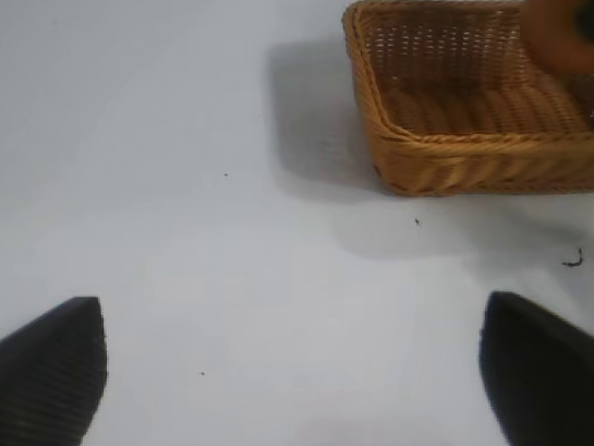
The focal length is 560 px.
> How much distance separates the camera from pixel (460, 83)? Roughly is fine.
around 57 cm
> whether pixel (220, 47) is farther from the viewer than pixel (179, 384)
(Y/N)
Y
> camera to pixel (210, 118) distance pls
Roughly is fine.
around 53 cm
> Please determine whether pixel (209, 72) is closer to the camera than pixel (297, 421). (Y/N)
N
